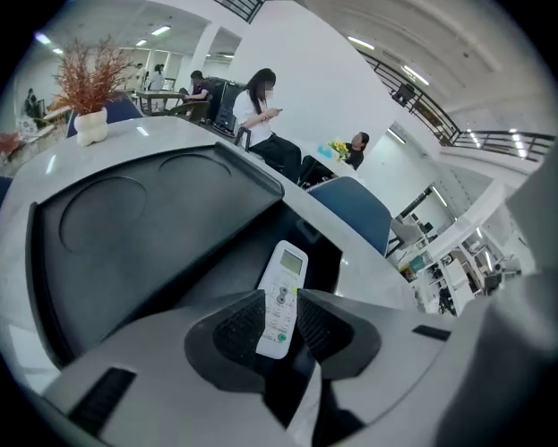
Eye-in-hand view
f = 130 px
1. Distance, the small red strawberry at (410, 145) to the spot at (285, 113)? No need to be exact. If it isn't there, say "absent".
absent
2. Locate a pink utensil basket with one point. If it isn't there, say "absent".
absent
